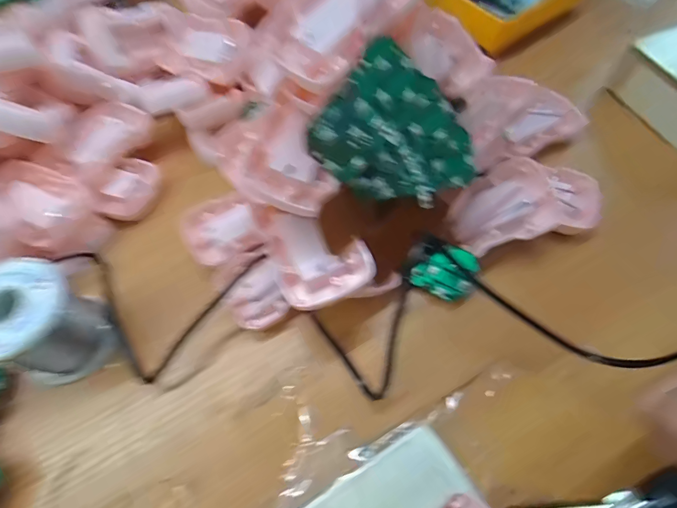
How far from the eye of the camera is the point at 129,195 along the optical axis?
1.026 feet

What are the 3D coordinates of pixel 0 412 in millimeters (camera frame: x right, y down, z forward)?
(-213, 99, 240)

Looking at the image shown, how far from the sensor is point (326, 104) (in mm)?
195

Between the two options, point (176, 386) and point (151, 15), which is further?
point (151, 15)

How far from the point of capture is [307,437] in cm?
23.5

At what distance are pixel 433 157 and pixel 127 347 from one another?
236 millimetres

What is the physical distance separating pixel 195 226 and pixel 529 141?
288 mm

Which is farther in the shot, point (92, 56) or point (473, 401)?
point (92, 56)

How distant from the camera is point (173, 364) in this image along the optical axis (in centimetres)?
25.4

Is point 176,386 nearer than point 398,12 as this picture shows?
No

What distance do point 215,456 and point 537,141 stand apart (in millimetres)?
343

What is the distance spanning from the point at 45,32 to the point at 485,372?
448mm

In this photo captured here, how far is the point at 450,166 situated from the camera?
0.763ft

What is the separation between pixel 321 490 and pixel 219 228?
0.620 feet

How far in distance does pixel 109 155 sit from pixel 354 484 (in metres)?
0.314

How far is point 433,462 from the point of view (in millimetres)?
220

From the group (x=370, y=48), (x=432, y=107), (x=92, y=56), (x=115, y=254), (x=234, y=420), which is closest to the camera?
(x=370, y=48)

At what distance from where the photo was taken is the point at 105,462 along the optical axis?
229 mm

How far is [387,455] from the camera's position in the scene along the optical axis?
22.2 cm

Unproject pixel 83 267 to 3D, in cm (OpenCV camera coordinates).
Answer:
(-19.8, 1.1, 29.6)

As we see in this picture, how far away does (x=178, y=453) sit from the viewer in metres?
0.231

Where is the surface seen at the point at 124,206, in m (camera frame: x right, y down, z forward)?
(-0.173, -0.038, 0.309)

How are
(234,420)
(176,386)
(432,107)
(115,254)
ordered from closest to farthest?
(432,107), (234,420), (176,386), (115,254)
